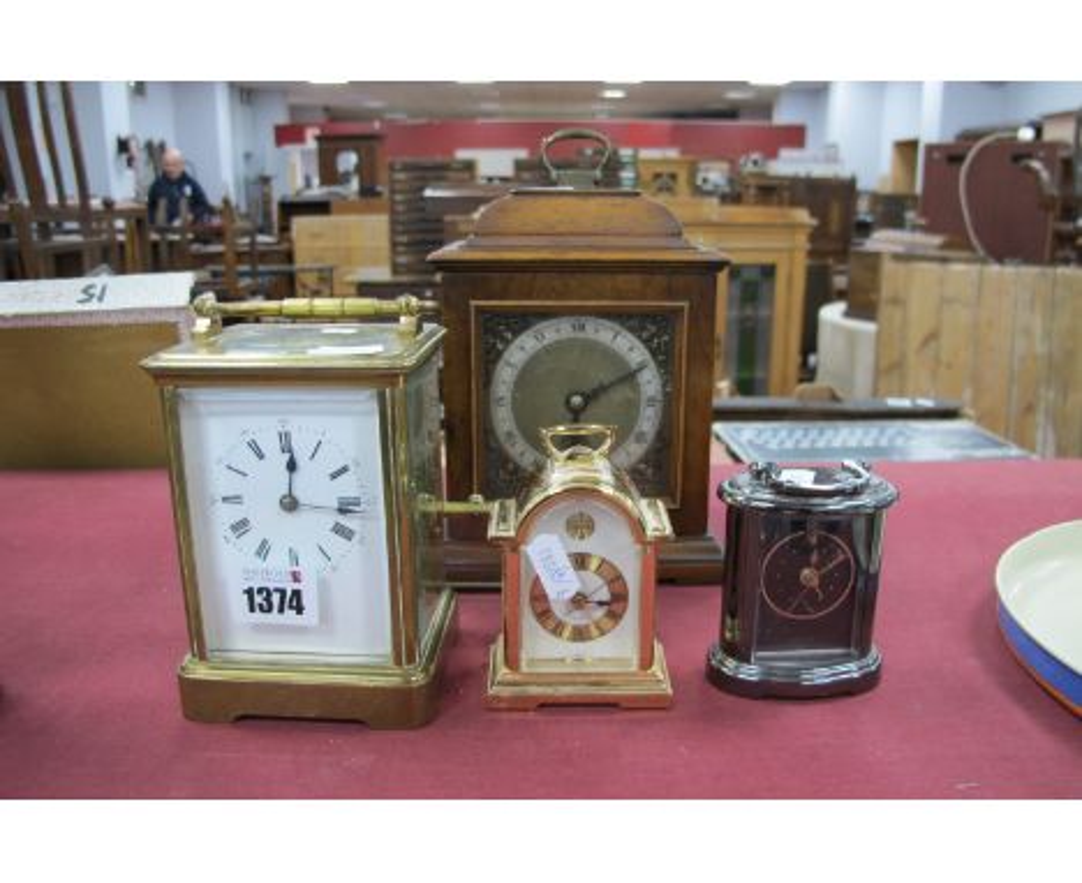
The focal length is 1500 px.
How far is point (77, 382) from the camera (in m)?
0.76
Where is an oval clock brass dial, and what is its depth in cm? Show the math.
Location: (808, 574)
Endpoints: (768, 602), (847, 548)
Size in the image = √((847 - 768)² + (602 - 548)²) = 96 px
Actual size ≈ 3.2 cm
Distance = focal length · actual size / size in the image = 1500 · 3.2 / 96 = 50.0 cm
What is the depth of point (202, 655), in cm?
50.4
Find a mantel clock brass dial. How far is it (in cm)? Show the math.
Location: (579, 389)
Endpoints: (479, 389), (680, 389)
Size in the image = 680 - 479 = 201 px
Actual size ≈ 7.9 cm
Distance = focal length · actual size / size in the image = 1500 · 7.9 / 201 = 59.0 cm
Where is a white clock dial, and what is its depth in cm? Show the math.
Location: (287, 523)
Endpoints: (264, 391), (313, 657)
Size in the image = √((313 - 264)² + (657 - 391)²) = 270 px
Actual size ≈ 8.8 cm
Distance = focal length · actual size / size in the image = 1500 · 8.8 / 270 = 48.9 cm
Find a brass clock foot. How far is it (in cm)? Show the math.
Location: (576, 685)
Endpoints: (488, 685), (671, 687)
Size in the image = √((671 - 488)² + (687 - 685)²) = 183 px
Actual size ≈ 6.2 cm
Distance = focal length · actual size / size in the image = 1500 · 6.2 / 183 = 50.8 cm
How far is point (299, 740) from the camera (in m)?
0.50
